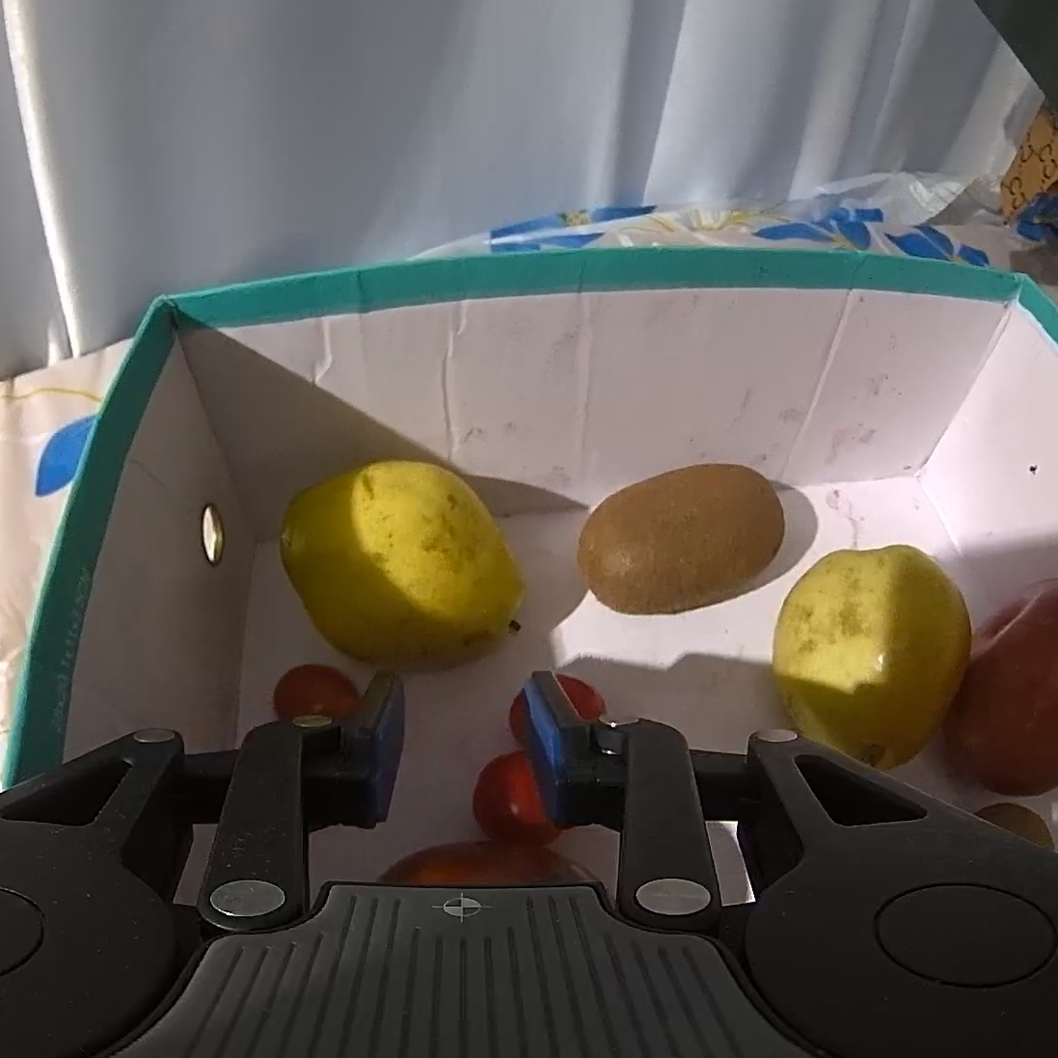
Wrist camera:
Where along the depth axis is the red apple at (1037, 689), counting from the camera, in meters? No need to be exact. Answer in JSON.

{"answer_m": 0.15}

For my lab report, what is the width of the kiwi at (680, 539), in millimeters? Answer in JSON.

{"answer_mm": 45}

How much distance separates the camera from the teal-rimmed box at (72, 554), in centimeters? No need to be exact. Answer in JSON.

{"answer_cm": 13}

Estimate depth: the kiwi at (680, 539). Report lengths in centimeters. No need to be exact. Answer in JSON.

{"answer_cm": 21}

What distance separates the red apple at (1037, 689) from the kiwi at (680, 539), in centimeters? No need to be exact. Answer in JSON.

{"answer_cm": 12}

